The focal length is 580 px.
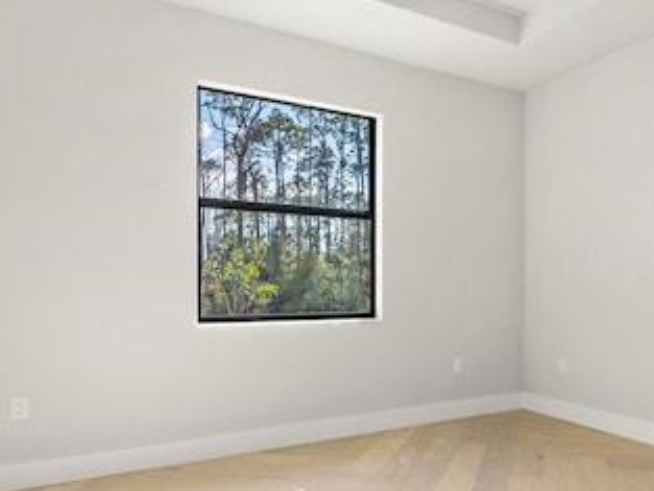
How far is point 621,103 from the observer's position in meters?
3.48

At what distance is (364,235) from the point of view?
3.82 m

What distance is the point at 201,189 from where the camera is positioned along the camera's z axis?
11.2ft

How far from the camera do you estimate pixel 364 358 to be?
11.9 ft

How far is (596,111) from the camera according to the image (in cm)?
367

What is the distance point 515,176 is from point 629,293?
1.30 meters

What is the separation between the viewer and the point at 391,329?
3.73 metres

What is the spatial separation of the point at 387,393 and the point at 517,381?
114 cm

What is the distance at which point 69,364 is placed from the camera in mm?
2913

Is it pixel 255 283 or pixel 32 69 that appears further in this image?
pixel 255 283

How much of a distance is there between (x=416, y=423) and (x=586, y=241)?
167cm

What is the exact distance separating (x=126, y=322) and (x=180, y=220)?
0.59 m

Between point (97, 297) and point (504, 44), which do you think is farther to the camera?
point (504, 44)

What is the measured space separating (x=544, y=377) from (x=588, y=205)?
4.16 feet

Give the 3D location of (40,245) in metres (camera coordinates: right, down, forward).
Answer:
(-1.28, 0.02, 2.91)

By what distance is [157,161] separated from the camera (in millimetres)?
3181

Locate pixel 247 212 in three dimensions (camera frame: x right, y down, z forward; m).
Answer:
(-0.43, -0.18, 3.52)

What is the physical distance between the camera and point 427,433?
11.4 feet

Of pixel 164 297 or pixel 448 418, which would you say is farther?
pixel 448 418

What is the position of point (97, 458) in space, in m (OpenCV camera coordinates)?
(-1.08, 1.04, 2.90)

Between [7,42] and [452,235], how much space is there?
263cm
